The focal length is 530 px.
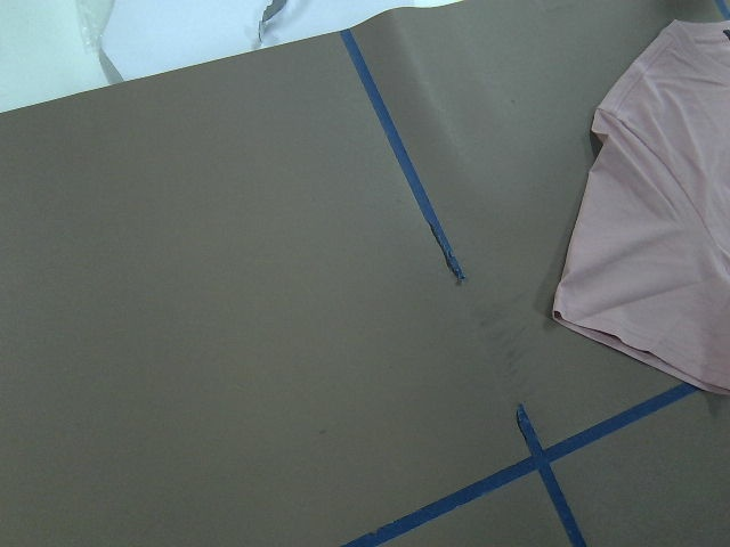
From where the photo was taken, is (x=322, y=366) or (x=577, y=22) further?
(x=577, y=22)

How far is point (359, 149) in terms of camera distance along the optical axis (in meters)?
0.450

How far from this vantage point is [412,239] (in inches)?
17.06

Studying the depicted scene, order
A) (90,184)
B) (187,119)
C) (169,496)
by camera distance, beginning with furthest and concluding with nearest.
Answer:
1. (187,119)
2. (90,184)
3. (169,496)

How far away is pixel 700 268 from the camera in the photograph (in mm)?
461

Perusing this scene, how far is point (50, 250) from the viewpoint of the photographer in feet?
1.286

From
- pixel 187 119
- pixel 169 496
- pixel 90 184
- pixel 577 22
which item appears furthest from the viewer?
pixel 577 22

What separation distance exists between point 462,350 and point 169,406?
0.220 metres

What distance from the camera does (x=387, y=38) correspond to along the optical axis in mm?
486

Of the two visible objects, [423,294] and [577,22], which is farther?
[577,22]

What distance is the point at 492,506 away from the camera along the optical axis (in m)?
0.382

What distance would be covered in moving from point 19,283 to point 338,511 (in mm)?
280

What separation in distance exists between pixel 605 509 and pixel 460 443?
0.118 meters

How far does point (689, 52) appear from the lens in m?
0.531

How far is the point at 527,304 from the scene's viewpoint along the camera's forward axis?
431mm

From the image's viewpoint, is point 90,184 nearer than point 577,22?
Yes

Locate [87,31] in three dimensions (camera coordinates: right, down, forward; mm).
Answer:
(-296, -261, 561)

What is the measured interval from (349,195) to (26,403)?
0.911 feet

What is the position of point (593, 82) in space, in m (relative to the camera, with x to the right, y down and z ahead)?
(0.217, -0.185, 0.505)

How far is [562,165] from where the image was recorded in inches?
18.64

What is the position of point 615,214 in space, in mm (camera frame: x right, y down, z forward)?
(219, -54, 465)

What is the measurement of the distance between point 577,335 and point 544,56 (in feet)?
0.882

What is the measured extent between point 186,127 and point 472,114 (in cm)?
24.7
